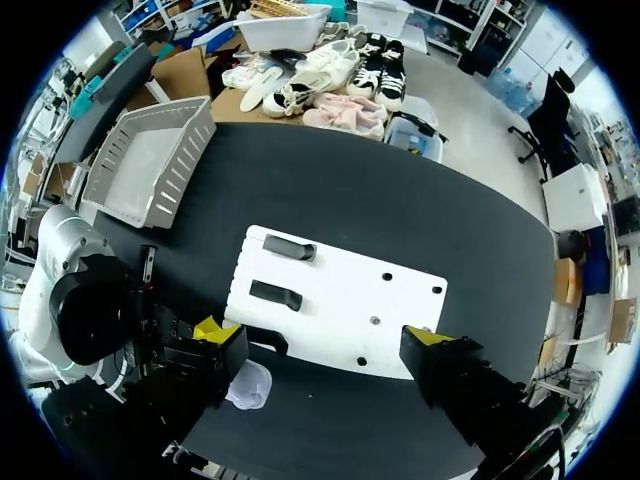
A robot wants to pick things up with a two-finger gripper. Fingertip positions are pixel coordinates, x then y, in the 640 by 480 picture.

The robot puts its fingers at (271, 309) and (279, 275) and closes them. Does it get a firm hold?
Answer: Yes

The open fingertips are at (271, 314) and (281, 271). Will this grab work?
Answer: Yes

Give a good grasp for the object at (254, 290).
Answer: [[274, 309], [283, 278]]

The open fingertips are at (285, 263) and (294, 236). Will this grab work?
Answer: Yes

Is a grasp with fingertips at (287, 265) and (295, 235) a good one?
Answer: Yes

